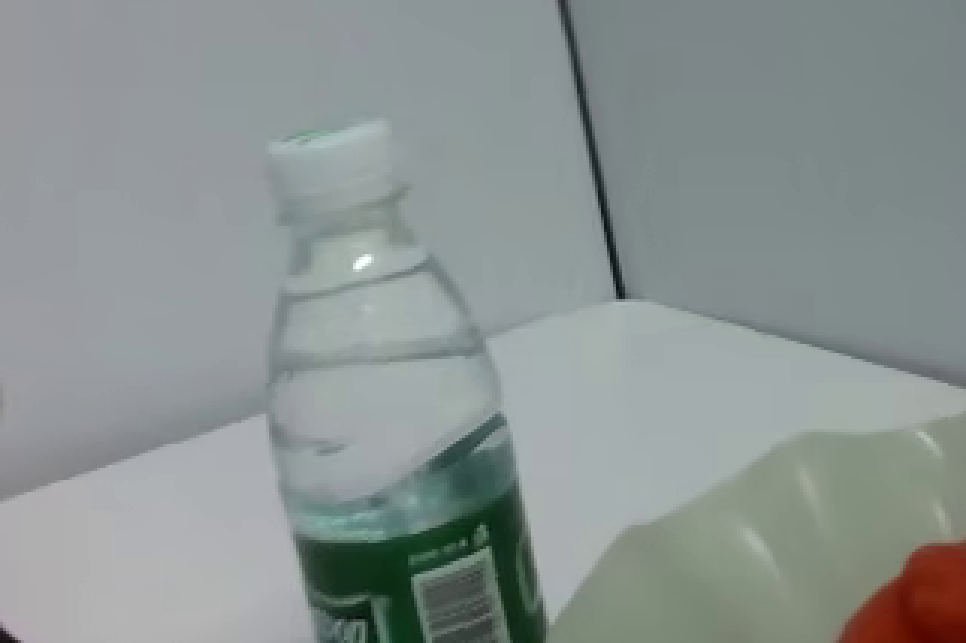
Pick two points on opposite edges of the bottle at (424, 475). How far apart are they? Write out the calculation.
Real span ≈ 5.9 cm
Edges: (286, 506), (515, 455)
Span in pixels = √((515 − 286)² + (506 − 455)²) = 235 px
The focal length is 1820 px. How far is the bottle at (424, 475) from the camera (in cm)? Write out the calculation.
Depth = focal length × real span ÷ span in pixels = 1820 × 5.9 ÷ 235 = 45.7 cm
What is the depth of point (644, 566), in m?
0.477
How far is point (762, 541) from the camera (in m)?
0.505
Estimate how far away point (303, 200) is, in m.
0.447
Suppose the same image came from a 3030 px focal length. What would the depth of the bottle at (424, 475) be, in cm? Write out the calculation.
Depth = focal length × real span ÷ span in pixels = 3030 × 5.9 ÷ 235 = 76.1 cm
